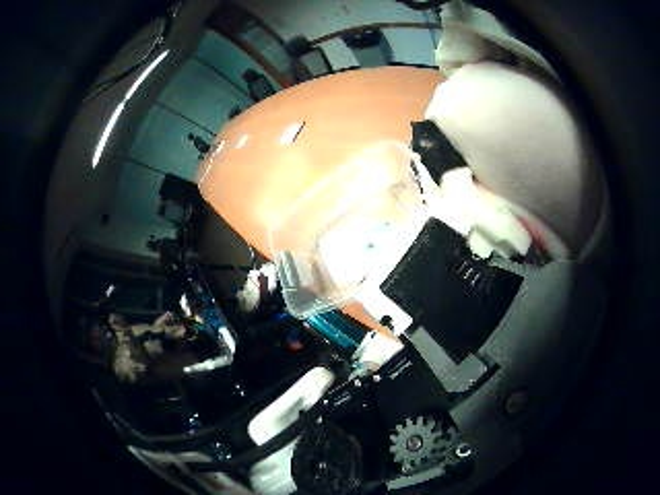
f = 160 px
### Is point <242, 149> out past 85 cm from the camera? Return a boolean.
True

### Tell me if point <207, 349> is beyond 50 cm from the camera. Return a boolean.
True

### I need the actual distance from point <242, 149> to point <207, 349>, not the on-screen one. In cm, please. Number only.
164.0

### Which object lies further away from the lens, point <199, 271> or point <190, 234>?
point <190, 234>

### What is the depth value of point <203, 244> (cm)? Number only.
326.8

